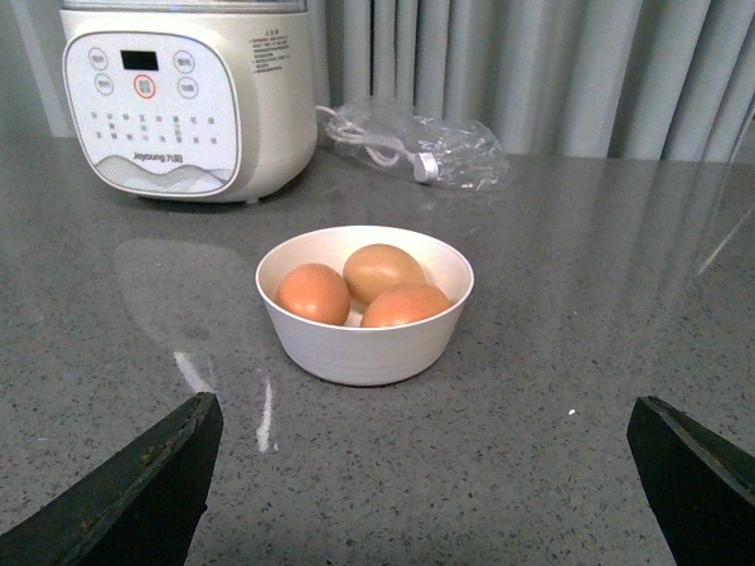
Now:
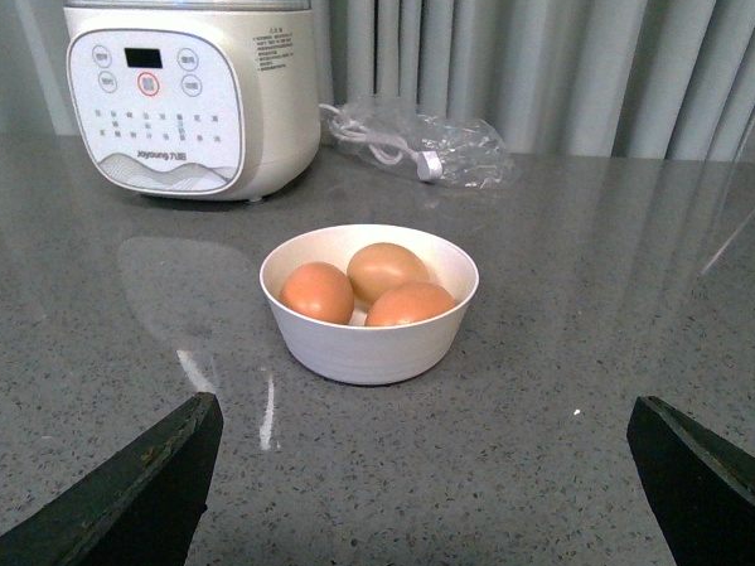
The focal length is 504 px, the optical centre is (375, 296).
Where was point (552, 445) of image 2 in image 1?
[547, 445]
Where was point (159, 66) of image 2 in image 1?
[155, 68]
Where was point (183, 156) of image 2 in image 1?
[179, 159]
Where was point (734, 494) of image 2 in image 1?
on the gripper
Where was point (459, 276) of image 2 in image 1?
[454, 277]
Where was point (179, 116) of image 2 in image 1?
[175, 118]
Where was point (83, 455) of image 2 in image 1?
[79, 457]
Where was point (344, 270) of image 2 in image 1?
[340, 271]
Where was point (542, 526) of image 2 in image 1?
[537, 525]
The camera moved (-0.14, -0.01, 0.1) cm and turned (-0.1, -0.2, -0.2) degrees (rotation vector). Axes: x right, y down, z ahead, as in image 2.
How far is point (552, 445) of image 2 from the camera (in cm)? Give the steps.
In image 1: (547, 445)
Lens distortion: small
Without the rotation = (547, 445) rotated by (0.1, 0.2, 0.2) degrees = (548, 445)
Parallax in x = 548 - 552 = -4 px, too small to triangulate
Depth by eye ≈ 23.0 cm
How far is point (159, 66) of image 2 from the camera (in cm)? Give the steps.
In image 1: (155, 68)
Lens distortion: small
Without the rotation = (155, 68) rotated by (0.1, 0.2, 0.2) degrees = (158, 67)
Parallax in x = 158 - 159 = -1 px, too small to triangulate
Depth by eye ≈ 39.6 cm
